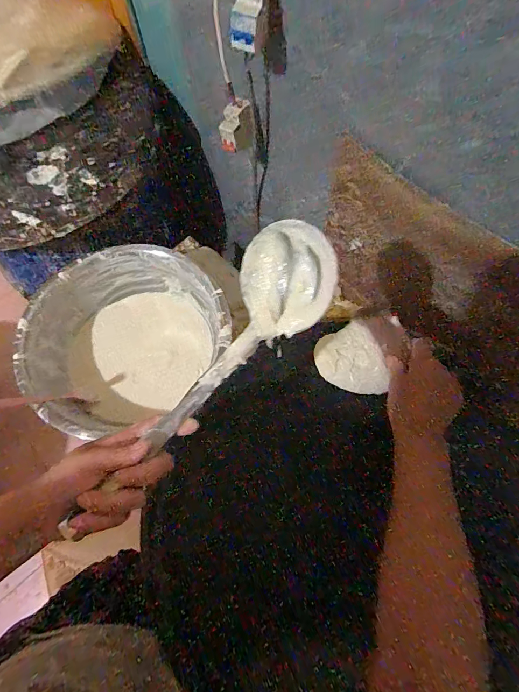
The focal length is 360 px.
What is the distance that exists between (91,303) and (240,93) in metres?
0.55

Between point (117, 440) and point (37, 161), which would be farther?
point (37, 161)

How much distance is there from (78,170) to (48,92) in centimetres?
18.7

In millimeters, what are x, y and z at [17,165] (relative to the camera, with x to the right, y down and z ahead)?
(-522, -389, 782)

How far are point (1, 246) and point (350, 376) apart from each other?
732 mm

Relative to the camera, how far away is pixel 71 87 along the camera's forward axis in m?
0.79

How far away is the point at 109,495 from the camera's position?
1.051ft

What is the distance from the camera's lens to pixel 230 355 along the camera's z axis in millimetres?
365

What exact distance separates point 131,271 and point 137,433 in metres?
0.58

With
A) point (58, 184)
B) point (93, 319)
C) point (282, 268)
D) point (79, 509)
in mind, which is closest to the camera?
point (79, 509)

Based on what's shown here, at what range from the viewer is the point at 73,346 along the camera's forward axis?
81.2cm

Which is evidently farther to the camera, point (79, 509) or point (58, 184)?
point (58, 184)

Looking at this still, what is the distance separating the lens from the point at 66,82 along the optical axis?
789mm

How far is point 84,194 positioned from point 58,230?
0.09 m

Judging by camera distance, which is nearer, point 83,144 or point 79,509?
point 79,509

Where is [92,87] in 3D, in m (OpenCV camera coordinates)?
(-0.374, -0.578, 0.811)

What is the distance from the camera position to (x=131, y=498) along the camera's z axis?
322mm

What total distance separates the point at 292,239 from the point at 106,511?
307mm

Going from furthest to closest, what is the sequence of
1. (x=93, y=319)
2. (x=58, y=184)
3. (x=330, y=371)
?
(x=93, y=319) > (x=58, y=184) > (x=330, y=371)

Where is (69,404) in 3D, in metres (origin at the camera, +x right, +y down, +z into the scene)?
(-0.391, 0.120, 0.746)

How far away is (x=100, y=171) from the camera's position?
30.34 inches

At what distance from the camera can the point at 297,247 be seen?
1.222 ft

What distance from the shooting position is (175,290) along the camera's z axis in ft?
2.88
